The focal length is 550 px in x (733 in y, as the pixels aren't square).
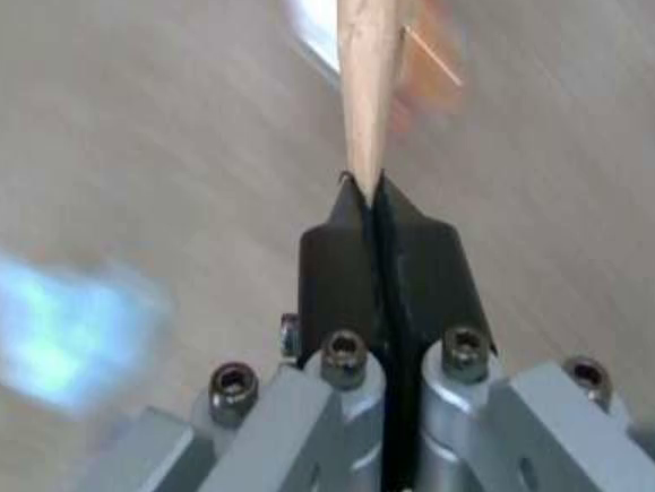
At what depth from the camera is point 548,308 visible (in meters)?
0.210

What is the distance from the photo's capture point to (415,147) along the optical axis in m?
0.243

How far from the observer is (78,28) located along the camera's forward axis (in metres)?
0.337

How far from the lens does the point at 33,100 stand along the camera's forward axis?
0.336 metres

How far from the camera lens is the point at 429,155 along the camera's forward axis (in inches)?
9.46

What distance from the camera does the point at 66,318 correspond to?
28.9 cm

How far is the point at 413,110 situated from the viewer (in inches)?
9.77

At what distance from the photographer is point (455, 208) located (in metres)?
0.231

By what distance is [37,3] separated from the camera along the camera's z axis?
35.7 centimetres

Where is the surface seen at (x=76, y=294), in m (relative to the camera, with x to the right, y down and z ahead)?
(-0.133, 0.019, 0.290)

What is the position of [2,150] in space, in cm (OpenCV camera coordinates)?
(-20.1, -4.4, 33.5)

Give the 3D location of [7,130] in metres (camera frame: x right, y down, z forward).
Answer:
(-0.201, -0.054, 0.338)
